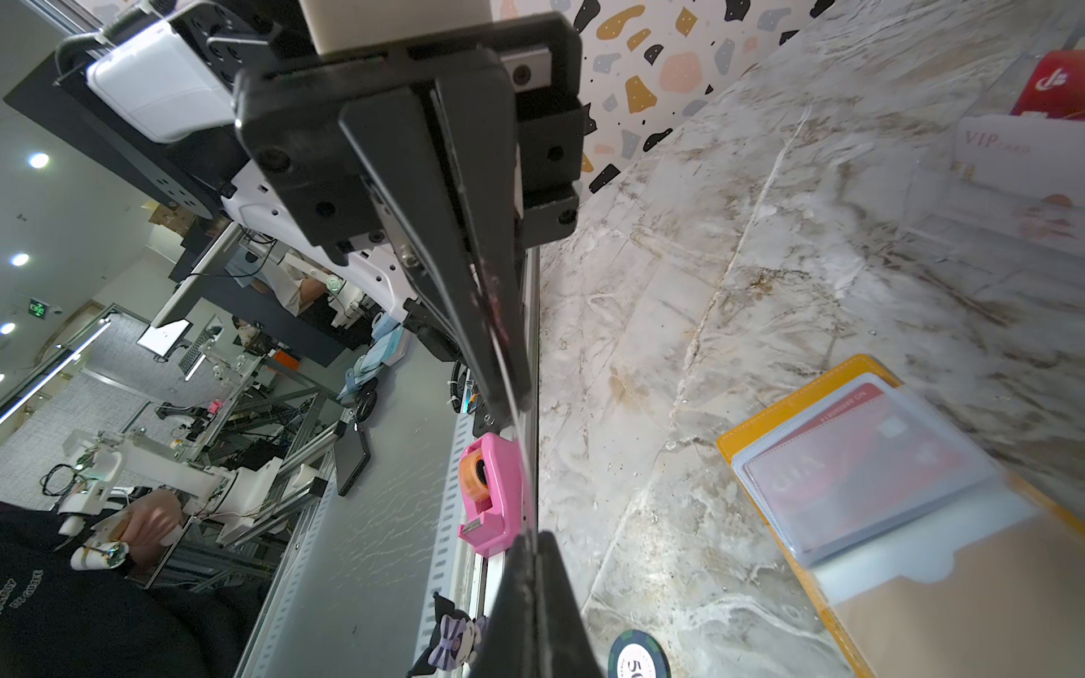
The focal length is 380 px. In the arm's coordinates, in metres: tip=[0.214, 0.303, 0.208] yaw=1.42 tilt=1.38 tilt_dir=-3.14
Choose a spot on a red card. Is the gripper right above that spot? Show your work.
Red card: at (869, 464)
Where the gripper would land: (763, 677)
Offset right in the picture ≈ 0.091 m
Offset up in the picture ≈ 0.069 m
Picture right, in the arm's axes = (cos(yaw), sin(yaw)) = (cos(1.42), sin(1.42)) = (0.150, 0.989)
Picture up, in the arm's axes = (-sin(yaw), cos(yaw)) = (-0.989, 0.150)
Move = offset right · picture right + offset up · picture up = 0.091 · (0.150, 0.989) + 0.069 · (-0.989, 0.150) = (-0.055, 0.100) m
Goal = tip + move = (0.214, 0.303) + (-0.055, 0.100) = (0.159, 0.403) m
Distance to move = √((-0.055)² + 0.100²) = 0.114 m
Lined up (within 0.02 m)? 0.114 ≥ 0.02, so no
